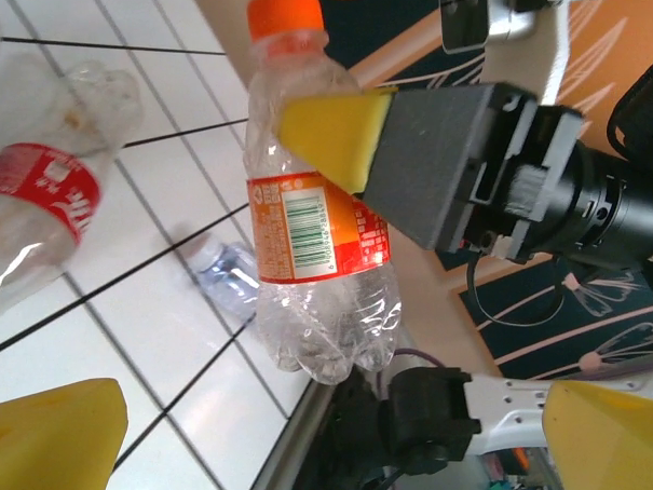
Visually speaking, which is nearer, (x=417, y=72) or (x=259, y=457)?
(x=259, y=457)

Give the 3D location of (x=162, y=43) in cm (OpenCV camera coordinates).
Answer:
(-19.0, -23.3, 49.1)

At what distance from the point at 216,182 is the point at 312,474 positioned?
0.312 m

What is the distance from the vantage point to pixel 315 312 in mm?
172

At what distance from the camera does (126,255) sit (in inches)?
13.31

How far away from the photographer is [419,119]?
138mm

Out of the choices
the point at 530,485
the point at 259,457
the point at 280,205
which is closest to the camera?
the point at 280,205

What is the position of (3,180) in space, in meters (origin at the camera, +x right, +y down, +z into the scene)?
(-0.176, -0.035, 0.231)

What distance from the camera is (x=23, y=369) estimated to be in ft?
0.812

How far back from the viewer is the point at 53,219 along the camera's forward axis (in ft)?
0.773

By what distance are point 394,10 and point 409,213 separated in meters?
0.536

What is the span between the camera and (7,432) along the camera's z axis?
0.228 feet

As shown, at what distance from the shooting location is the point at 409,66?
1.967 ft

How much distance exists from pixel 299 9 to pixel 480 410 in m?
0.358

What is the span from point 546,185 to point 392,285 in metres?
0.070

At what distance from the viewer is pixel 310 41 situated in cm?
16.3

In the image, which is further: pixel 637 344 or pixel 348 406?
pixel 637 344

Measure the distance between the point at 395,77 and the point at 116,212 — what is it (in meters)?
0.434

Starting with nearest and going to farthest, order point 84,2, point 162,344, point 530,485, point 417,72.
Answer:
point 162,344, point 84,2, point 417,72, point 530,485

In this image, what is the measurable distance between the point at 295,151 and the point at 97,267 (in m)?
0.231

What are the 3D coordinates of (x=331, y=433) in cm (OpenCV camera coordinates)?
(0.6, 19.5, 44.1)

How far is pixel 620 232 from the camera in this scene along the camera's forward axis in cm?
19.5

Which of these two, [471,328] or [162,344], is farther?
[471,328]
